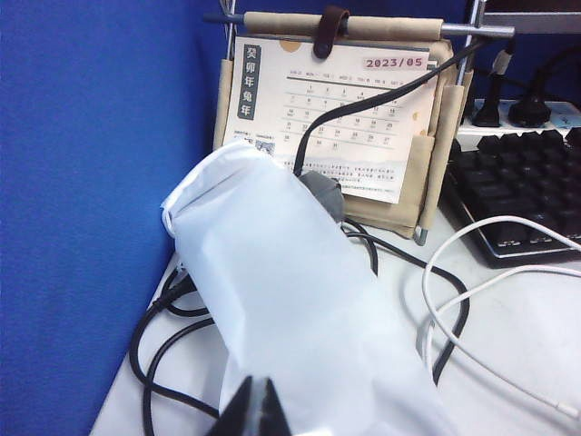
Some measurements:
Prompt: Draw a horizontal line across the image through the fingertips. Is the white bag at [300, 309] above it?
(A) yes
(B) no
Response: A

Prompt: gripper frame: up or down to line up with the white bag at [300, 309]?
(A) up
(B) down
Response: B

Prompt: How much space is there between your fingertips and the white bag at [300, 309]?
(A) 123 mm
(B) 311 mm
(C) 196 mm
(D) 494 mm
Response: A

